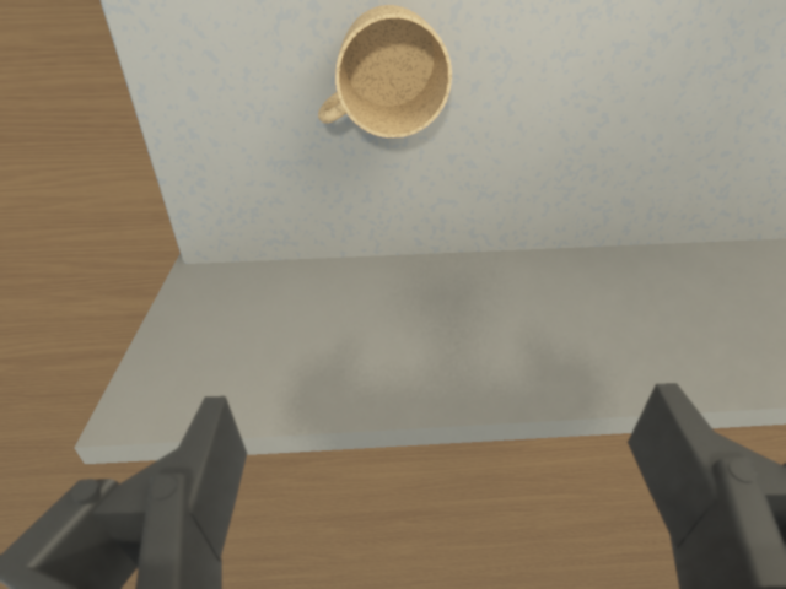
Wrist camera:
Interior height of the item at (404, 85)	7.3 cm
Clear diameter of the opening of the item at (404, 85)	8.5 cm
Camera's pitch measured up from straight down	37°
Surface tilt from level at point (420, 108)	88°
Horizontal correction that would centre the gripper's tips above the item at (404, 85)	0.9 cm
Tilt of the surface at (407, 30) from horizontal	0°
